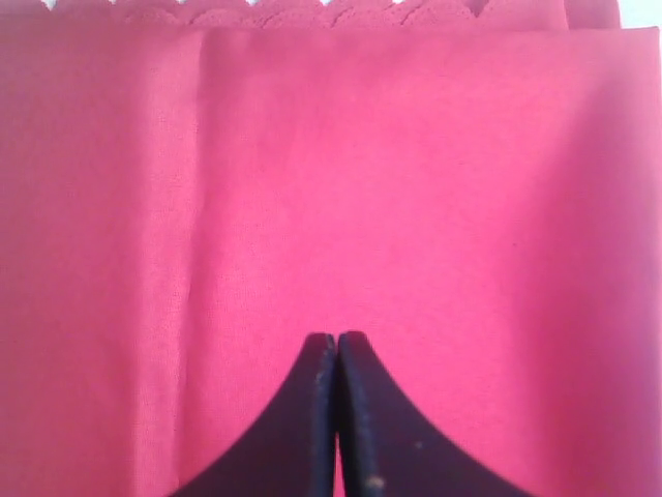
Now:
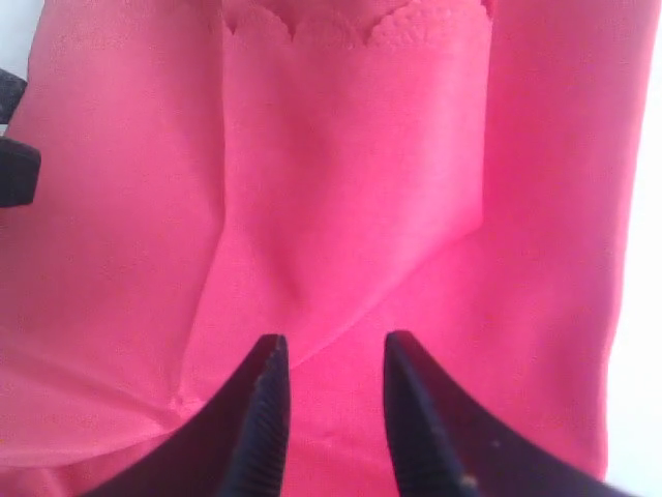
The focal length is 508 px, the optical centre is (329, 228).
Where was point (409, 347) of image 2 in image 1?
on the gripper
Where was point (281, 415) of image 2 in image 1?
on the gripper
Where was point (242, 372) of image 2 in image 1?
on the gripper
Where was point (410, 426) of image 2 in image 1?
on the gripper
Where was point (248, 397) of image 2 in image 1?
on the gripper
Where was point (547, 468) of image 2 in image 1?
on the gripper
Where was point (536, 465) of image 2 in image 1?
on the gripper
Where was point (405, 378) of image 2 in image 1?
on the gripper
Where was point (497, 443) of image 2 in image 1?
on the gripper
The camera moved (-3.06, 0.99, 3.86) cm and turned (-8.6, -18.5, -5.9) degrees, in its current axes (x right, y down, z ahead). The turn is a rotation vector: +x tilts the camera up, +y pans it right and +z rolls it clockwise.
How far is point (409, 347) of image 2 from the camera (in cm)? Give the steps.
In image 1: it moves with the camera, so can't triangulate
Estimated depth ≈ 10.6 cm
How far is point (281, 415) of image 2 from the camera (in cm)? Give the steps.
In image 1: it moves with the camera, so can't triangulate
Estimated depth ≈ 10.5 cm
